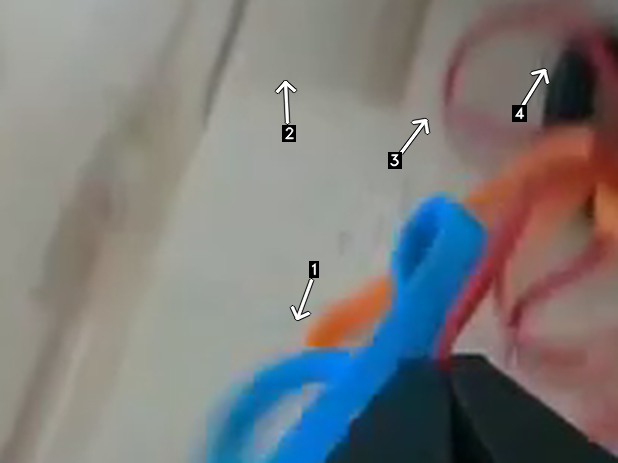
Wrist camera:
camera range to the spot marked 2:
0.228 meters
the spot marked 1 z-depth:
0.201 meters
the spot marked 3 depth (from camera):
0.220 meters
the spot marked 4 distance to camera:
0.223 meters
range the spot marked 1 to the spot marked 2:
0.060 meters
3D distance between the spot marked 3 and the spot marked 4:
0.031 meters
